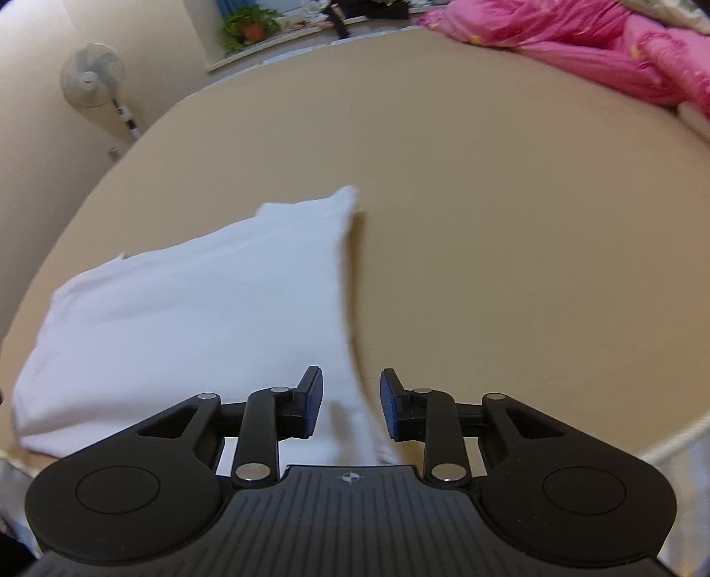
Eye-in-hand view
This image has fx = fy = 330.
(1) the spot at pixel x=396, y=125 vs the spot at pixel x=241, y=109, which is further away
Solution: the spot at pixel x=241, y=109
(2) How far is the spot at pixel x=254, y=314 located from the spot at pixel x=396, y=125?
Solution: around 37.1 cm
(3) The spot at pixel x=267, y=38 — depth?
Solution: around 161.6 cm
(4) closer one? the spot at pixel x=295, y=121 / the spot at pixel x=254, y=314
Solution: the spot at pixel x=254, y=314
(5) How do the spot at pixel x=314, y=534 and the spot at pixel x=555, y=59 compare, which is closer to the camera?
Solution: the spot at pixel x=314, y=534
(6) How much distance lies between the spot at pixel x=555, y=59 and the spot at pixel x=314, y=534, point to point?
Solution: around 95.7 cm
